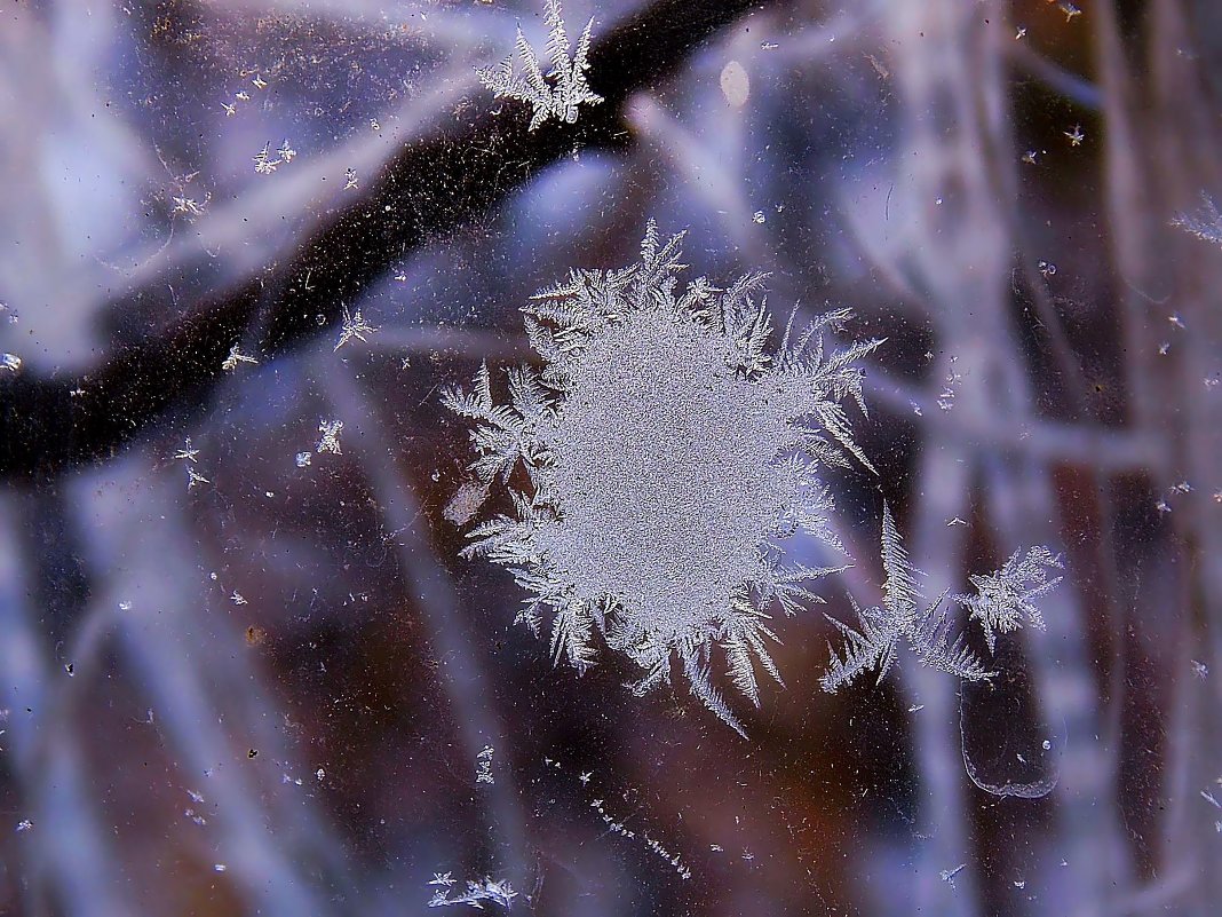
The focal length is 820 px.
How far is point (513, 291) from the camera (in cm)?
5.4
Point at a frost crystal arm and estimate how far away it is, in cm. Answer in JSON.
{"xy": [1012, 593], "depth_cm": 5.5}
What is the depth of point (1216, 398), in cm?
5.5
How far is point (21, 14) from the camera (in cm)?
5.3
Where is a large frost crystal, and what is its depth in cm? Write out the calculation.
Pixel: (663, 468)
Opposite edges: (644, 693), (674, 237)
Apparent size = sqrt((674 - 644)^2 + (693 - 237)^2) = 457 px
Actual size ≈ 3.0 cm
Depth = focal length * actual size / apparent size = 820 * 3.0 / 457 = 5.4 cm
